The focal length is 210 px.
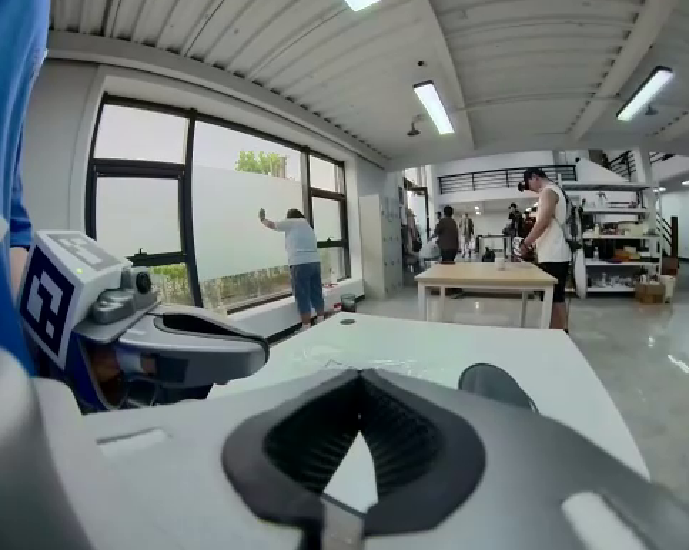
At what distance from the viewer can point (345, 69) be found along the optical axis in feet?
5.709

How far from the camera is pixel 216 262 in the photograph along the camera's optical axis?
216.9cm

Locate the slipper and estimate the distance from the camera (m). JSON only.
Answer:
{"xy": [495, 386], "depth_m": 0.281}

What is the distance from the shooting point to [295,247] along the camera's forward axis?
246.0 centimetres

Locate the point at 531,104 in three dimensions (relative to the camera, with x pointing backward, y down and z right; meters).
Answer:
(-1.860, -2.402, 2.587)

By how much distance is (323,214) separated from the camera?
3.517m

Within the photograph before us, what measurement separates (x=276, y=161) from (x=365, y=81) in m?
1.570

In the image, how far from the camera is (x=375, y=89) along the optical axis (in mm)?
2093

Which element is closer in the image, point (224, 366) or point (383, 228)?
point (224, 366)

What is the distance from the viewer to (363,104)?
2.440 m

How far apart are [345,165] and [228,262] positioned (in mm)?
2741

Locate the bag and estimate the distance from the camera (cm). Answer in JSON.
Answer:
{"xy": [363, 361], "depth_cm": 52.0}

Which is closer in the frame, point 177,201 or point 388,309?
point 177,201

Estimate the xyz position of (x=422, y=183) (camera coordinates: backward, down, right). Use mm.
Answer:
(-5231, -2470, 2080)

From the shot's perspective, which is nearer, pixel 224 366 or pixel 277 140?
pixel 224 366

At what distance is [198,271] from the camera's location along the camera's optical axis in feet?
6.635

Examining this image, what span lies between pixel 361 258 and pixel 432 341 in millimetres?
3316

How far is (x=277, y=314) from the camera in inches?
97.99

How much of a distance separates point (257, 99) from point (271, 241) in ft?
5.653
